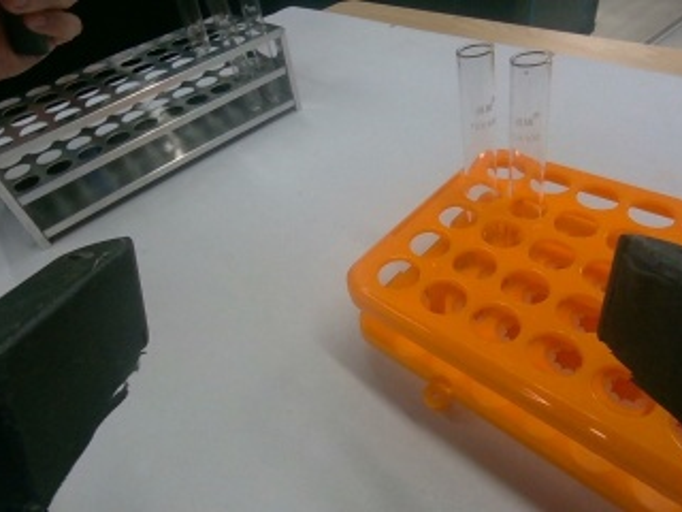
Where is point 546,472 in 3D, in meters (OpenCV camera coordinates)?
(0.079, 0.083, 0.177)

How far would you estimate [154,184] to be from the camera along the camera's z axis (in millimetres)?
370

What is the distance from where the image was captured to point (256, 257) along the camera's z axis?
0.957ft

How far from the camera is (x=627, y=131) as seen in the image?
32.9 cm

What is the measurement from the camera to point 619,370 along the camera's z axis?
0.152 meters

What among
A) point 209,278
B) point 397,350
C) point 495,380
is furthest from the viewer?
point 209,278

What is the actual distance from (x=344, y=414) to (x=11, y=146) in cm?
27.0

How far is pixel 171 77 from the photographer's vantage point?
0.338 m

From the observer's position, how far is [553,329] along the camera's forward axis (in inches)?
6.53

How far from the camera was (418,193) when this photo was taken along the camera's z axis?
1.028ft

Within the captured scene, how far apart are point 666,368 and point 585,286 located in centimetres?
11.1

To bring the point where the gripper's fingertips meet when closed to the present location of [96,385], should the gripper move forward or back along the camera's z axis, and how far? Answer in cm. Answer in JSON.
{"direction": "back", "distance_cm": 4.2}

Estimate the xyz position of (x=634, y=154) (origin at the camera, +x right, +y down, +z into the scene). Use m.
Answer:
(0.196, -0.068, 0.309)

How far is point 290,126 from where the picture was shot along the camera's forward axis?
40.6 centimetres

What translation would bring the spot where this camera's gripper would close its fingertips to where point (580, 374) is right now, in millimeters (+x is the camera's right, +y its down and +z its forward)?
(71, 31, 40)

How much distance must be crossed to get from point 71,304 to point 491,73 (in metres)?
0.179

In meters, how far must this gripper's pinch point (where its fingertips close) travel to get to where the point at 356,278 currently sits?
0.087

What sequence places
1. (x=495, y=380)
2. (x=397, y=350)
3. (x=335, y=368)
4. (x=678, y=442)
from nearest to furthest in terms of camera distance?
(x=678, y=442), (x=495, y=380), (x=397, y=350), (x=335, y=368)

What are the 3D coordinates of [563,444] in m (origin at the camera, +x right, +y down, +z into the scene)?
(0.078, 0.066, 0.162)

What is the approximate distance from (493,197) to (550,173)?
35 mm

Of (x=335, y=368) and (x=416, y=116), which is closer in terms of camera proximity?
(x=335, y=368)

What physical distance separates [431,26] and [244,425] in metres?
0.544

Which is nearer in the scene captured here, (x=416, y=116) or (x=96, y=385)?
(x=96, y=385)

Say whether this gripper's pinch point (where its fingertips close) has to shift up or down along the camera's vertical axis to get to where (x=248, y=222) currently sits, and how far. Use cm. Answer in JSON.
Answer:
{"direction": "up", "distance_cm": 3.1}

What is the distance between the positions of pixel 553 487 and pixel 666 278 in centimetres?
13.5

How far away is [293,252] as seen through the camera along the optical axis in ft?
0.948

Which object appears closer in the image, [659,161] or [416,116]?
[659,161]
